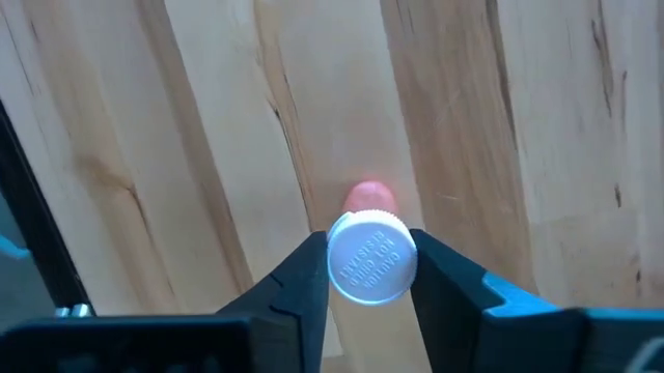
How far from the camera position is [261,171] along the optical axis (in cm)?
16.0

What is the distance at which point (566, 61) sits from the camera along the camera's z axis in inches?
5.38

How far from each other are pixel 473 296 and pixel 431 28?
0.114m

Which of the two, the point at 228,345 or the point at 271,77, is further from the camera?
the point at 271,77

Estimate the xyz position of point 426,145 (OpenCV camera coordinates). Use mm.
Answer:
(39, -19, 150)

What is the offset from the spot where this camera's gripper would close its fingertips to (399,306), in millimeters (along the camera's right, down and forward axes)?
(21, 43, 63)

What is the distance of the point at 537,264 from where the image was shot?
0.527 feet

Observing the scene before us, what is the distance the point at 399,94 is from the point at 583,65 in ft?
0.246

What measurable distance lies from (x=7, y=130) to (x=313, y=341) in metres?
0.194

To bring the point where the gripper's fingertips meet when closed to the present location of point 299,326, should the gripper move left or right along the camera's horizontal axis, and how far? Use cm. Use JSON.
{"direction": "left", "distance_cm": 1.7}

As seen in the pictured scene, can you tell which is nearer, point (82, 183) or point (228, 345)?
point (228, 345)

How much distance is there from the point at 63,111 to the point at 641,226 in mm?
276

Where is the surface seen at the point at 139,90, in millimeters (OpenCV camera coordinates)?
(-92, -45, 154)

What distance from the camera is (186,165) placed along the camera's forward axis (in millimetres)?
162

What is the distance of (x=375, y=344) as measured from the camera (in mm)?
180

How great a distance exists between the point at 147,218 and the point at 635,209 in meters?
0.232

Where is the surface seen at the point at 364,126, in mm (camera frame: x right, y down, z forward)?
(11, -27, 150)

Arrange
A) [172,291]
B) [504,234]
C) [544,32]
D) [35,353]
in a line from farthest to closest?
1. [172,291]
2. [504,234]
3. [544,32]
4. [35,353]

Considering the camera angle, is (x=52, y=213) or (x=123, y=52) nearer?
(x=123, y=52)

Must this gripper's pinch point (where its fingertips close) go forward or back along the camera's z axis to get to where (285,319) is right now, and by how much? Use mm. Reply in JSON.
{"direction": "back", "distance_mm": 55}

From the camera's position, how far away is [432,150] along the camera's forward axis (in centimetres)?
15.1

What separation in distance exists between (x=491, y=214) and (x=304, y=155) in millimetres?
91

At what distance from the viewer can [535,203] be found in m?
0.153

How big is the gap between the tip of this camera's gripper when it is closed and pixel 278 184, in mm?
68

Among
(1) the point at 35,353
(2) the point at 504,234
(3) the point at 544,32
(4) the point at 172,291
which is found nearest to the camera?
(1) the point at 35,353

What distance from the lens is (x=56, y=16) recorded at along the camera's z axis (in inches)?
5.86

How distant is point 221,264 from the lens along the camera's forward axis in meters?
0.175
